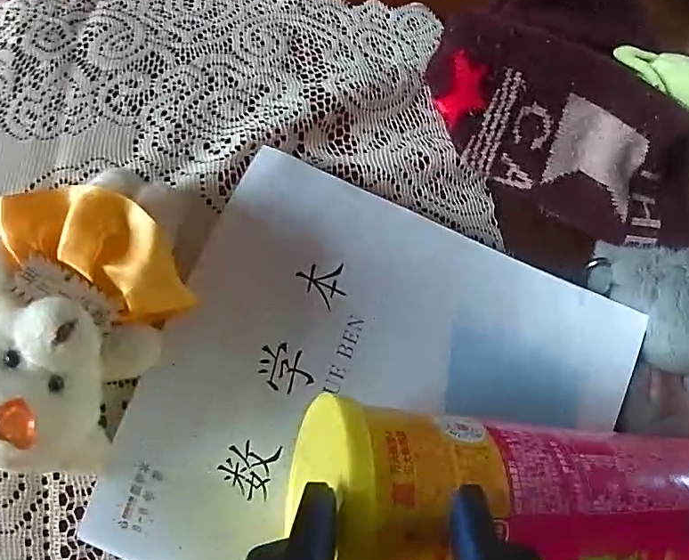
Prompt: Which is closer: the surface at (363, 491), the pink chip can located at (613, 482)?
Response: The surface at (363, 491).

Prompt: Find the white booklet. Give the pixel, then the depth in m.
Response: (353, 329), 0.204 m

